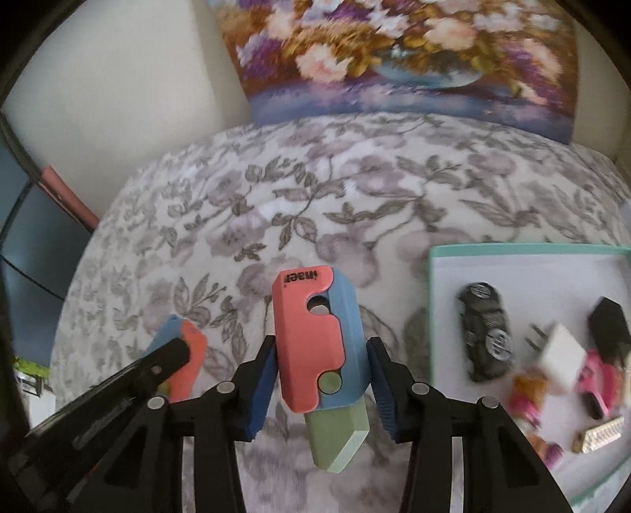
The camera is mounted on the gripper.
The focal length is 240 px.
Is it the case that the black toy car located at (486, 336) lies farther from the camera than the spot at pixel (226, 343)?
nope
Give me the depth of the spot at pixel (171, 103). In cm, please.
39.5 centimeters
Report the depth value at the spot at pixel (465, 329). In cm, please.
14.7 centimeters
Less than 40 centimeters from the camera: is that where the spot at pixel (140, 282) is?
yep
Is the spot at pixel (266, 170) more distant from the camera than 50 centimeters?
nope
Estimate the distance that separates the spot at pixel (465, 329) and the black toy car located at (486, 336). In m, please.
0.023 meters
